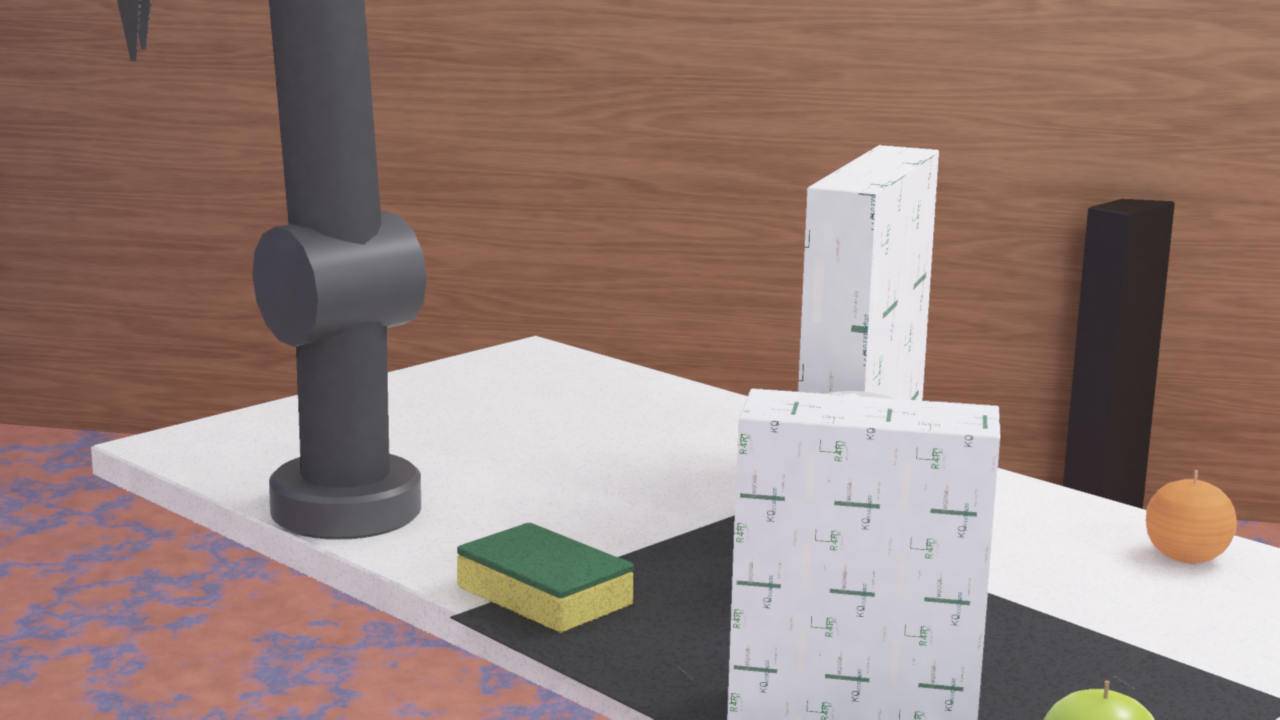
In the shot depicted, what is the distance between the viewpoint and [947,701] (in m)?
1.053

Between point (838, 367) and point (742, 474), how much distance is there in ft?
1.044

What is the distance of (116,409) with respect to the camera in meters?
4.266

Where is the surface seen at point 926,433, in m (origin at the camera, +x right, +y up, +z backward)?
(0.163, -0.042, -1.010)

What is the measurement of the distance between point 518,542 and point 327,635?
202.0cm

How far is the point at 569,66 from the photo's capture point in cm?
384.6

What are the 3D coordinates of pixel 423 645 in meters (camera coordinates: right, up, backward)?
(-0.389, -0.513, -3.184)

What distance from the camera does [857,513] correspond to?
1031 mm

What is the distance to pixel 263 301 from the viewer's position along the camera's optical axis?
136.8 centimetres

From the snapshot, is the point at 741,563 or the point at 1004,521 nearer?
the point at 741,563

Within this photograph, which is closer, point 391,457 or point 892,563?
point 892,563

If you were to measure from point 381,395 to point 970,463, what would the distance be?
1.781ft

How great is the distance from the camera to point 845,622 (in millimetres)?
1050

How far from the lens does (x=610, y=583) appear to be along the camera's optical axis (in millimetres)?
1240

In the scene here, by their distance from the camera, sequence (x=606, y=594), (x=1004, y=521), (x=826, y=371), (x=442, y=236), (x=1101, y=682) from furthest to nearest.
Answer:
(x=442, y=236) > (x=1004, y=521) > (x=826, y=371) > (x=606, y=594) > (x=1101, y=682)

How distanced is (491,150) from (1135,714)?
307.4cm

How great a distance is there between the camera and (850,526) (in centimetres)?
103.3
